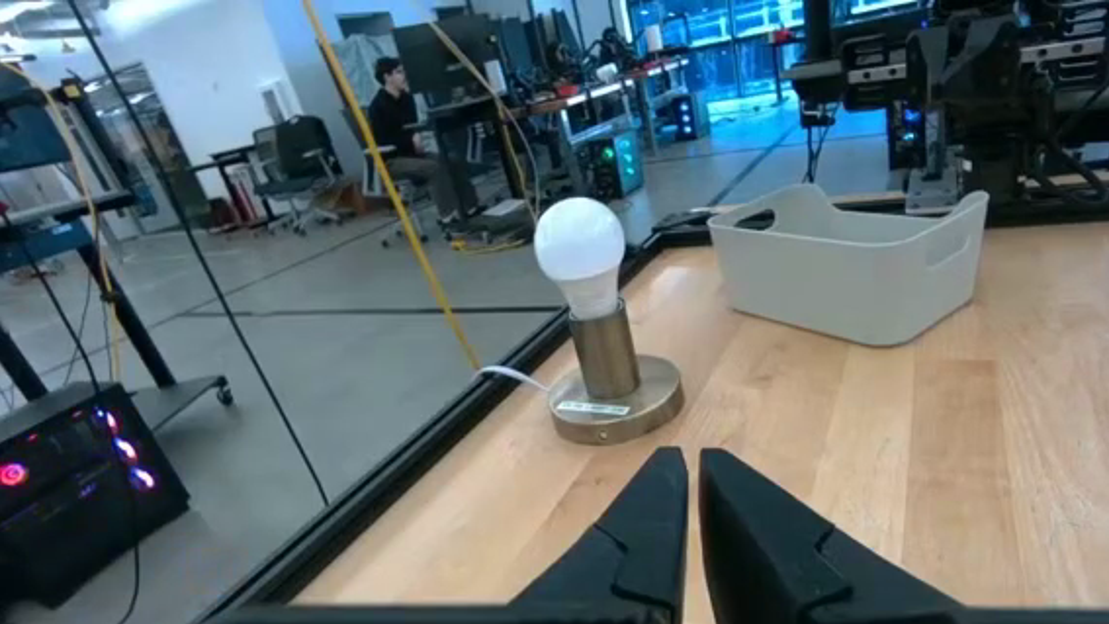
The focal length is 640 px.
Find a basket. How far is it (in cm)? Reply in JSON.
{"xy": [851, 274], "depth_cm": 45.9}
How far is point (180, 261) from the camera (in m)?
5.13
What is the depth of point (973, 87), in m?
0.46
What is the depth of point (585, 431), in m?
0.43
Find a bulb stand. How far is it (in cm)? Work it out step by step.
Position in the image: (617, 398)
Opposite edges: (587, 321), (631, 438)
Apparent span = √((631 - 587)² + (438 - 321)²) = 125 px
Real span ≈ 8.4 cm
Depth = focal length × real span / apparent span = 640 × 8.4 / 125 = 43.0 cm
